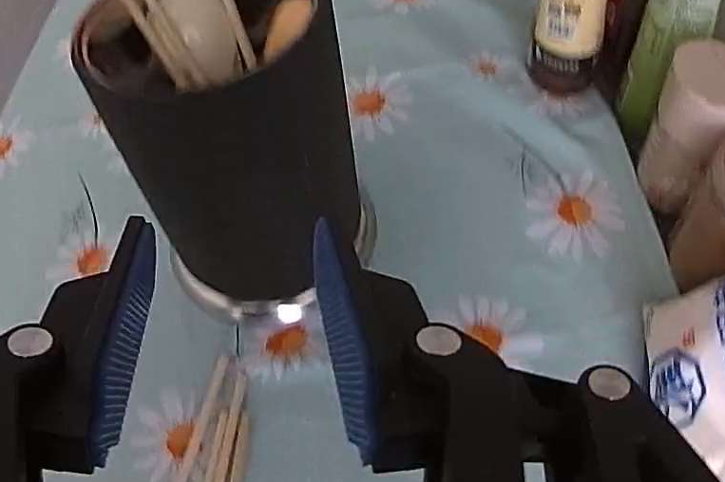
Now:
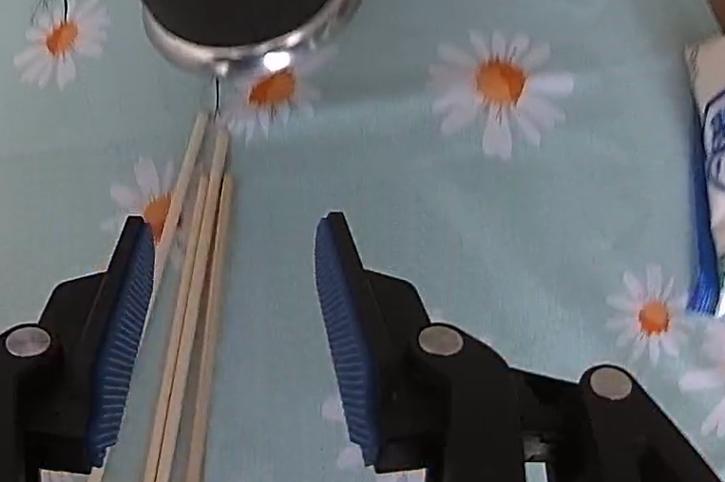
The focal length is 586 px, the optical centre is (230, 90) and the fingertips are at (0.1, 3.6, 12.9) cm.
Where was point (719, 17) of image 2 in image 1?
[677, 279]
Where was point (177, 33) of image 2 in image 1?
[205, 281]
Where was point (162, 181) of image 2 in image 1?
[185, 410]
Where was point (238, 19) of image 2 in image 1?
[262, 276]
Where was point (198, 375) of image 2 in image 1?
out of view
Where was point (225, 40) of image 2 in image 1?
[249, 294]
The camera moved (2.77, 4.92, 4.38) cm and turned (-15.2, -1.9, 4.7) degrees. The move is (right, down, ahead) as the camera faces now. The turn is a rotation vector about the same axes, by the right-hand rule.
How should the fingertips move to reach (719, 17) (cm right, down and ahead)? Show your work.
In image 1: (677, 279)
Lens distortion: too large to triangulate
Estimated depth ≈ 19.6 cm
Right of the camera ≈ 22.4 cm
Down from the camera ≈ -3.3 cm
From the fingertips = (right, down, depth) - fingertips = (22.4, -3.3, 19.6) - (0.1, 3.6, 12.9) = (22.3, -6.9, 6.7) cm
Would closing now pinch that exact spot? no
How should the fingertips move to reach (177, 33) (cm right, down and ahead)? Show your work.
In image 1: (205, 281)
Lens distortion: too large to triangulate
Estimated depth ≈ 28.0 cm
Right of the camera = (x - centre x) × depth / focal length = (177 - 230) × 28.0 / 586 = -2.5 cm
Down from the camera = (y - centre y) × depth / focal length = (33 - 90) × 28.0 / 586 = -2.7 cm
From the fingertips = (right, down, depth) - fingertips = (-2.5, -2.7, 28.0) - (0.1, 3.6, 12.9) = (-2.6, -6.3, 15.1) cm
Would closing now pinch that exact spot? no
